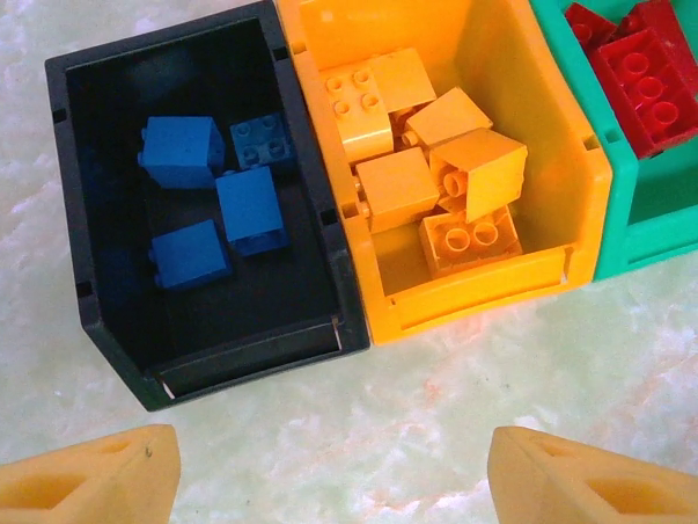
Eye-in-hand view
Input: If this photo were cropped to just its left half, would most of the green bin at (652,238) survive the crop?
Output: no
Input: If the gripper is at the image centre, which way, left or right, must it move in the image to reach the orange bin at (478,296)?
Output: right
